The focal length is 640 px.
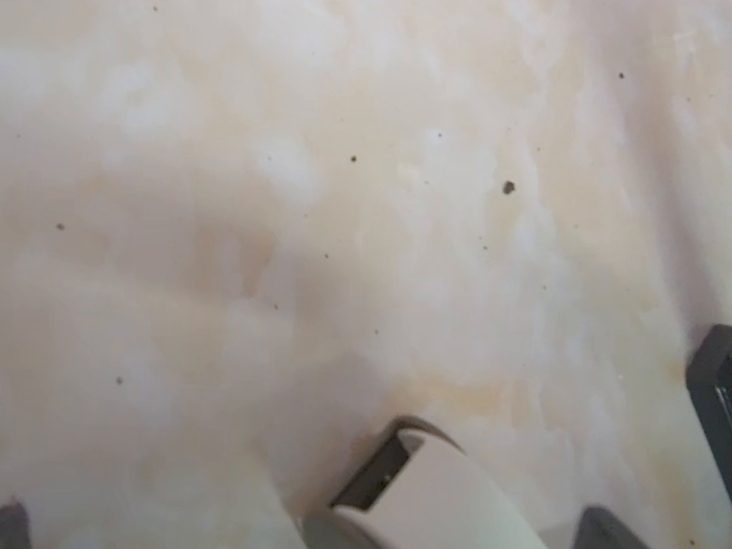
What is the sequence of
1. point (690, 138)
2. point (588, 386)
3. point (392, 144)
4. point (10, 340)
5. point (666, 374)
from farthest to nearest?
point (690, 138)
point (666, 374)
point (588, 386)
point (392, 144)
point (10, 340)

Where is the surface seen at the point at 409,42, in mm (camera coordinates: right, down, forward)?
(10, -56, 160)

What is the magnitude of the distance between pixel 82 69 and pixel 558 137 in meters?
0.14

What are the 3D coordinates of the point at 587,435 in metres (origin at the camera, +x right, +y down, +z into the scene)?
(0.060, 0.040, 0.195)

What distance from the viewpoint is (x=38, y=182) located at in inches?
4.08

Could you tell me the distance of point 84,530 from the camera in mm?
108

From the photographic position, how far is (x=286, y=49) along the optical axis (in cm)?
13.6

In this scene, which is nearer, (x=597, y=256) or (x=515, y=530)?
(x=515, y=530)

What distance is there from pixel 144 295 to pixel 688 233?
19.7 centimetres

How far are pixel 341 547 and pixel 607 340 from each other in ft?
0.37

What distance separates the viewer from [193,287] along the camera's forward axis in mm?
121

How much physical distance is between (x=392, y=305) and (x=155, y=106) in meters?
0.07

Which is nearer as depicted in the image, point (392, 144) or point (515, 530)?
point (515, 530)

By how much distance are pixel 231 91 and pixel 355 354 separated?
0.06 metres

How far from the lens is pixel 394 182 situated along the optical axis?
155 millimetres

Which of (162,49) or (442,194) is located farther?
(442,194)

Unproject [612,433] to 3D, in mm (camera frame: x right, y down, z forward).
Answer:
(69, 41, 202)

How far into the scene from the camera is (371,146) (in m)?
0.15

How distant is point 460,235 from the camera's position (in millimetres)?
168

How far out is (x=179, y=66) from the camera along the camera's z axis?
0.12m

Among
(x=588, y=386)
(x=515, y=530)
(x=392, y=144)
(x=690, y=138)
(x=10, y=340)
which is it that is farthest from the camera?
(x=690, y=138)

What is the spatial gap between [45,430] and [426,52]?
0.12 meters

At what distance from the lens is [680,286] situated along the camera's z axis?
233mm
